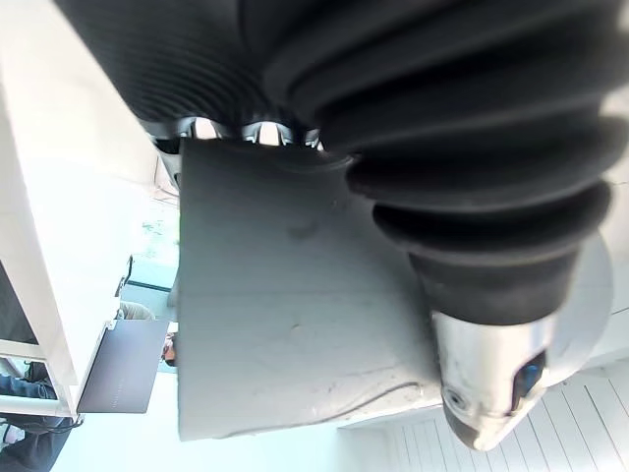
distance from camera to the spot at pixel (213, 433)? 6.7 cm
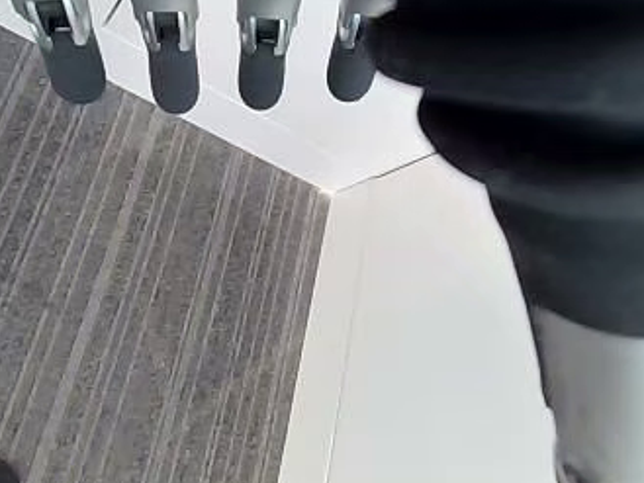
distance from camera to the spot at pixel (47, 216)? 59.5 cm
